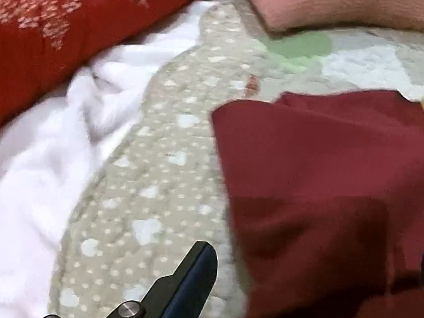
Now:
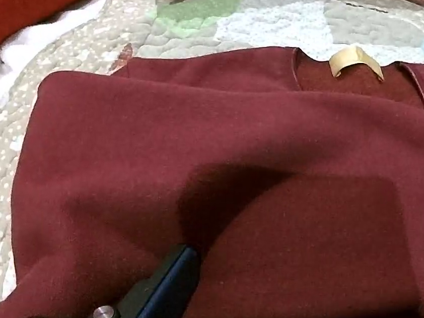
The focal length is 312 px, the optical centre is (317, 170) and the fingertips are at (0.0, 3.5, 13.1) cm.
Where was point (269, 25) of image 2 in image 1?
[361, 67]
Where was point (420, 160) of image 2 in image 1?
out of view
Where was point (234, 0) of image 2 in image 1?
[327, 42]
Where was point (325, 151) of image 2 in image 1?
out of view
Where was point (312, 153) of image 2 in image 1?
out of view
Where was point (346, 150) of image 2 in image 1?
out of view
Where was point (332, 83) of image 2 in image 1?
out of view
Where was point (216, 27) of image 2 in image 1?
[321, 66]
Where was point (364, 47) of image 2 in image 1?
out of view
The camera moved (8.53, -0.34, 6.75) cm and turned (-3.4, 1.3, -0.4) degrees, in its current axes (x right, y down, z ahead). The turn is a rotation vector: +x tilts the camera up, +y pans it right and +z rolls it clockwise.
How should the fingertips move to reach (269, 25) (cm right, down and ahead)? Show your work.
In image 1: (361, 67)
Lens distortion: too large to triangulate
Depth by eye: about 25.5 cm
Right of the camera: about -4.3 cm
Down from the camera: about -12.9 cm
Offset = (right, down, depth) - fingertips = (-4.3, -12.9, 25.5) - (0.0, 3.5, 13.1) = (-4.3, -16.4, 12.4) cm
Between the fingers? no
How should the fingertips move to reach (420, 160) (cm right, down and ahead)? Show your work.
In image 1: out of view, so can't triangulate
Depth by eye: about 15.4 cm
Right of the camera: about 5.3 cm
Down from the camera: about -0.5 cm
Offset = (right, down, depth) - fingertips = (5.3, -0.5, 15.4) - (0.0, 3.5, 13.1) = (5.3, -4.0, 2.3) cm
Between the fingers? no
